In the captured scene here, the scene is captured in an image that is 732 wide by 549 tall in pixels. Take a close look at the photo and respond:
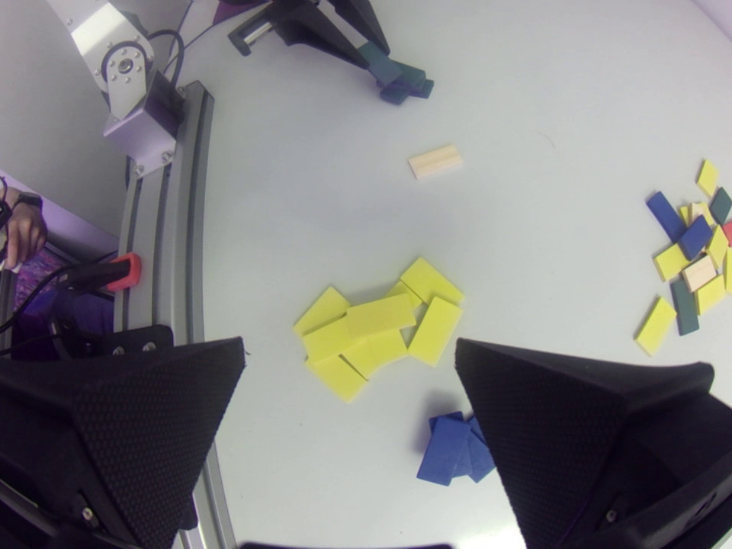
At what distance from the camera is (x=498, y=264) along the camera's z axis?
0.23 m

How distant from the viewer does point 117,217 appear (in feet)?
3.65

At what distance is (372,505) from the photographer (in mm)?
203

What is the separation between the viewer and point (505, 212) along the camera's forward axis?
0.24 m

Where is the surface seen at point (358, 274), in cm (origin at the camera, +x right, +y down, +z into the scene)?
(-0.5, 0.0, 25.3)

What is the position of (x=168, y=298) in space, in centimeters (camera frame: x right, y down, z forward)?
(-15.2, 2.0, 23.9)

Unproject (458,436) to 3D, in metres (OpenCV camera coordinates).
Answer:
(0.055, 0.097, 0.187)

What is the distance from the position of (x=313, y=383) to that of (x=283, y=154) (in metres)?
0.20

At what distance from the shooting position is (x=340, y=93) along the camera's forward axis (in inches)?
12.17

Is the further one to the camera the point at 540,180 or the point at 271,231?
the point at 271,231

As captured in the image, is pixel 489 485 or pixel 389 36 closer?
pixel 489 485

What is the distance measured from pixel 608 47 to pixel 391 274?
0.37m

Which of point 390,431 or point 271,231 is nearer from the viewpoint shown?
point 390,431

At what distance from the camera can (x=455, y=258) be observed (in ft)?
0.79

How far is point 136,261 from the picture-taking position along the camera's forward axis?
25.0 centimetres

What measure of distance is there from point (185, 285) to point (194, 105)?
0.20m

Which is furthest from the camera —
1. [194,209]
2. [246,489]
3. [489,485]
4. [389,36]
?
[389,36]

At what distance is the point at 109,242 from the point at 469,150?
145.9cm

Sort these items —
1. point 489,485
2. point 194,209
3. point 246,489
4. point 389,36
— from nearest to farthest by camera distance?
1. point 489,485
2. point 246,489
3. point 194,209
4. point 389,36

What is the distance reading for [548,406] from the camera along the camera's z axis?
6.3 centimetres

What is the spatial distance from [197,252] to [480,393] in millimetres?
266

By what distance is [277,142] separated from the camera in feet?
1.01

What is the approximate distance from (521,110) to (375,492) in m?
0.33
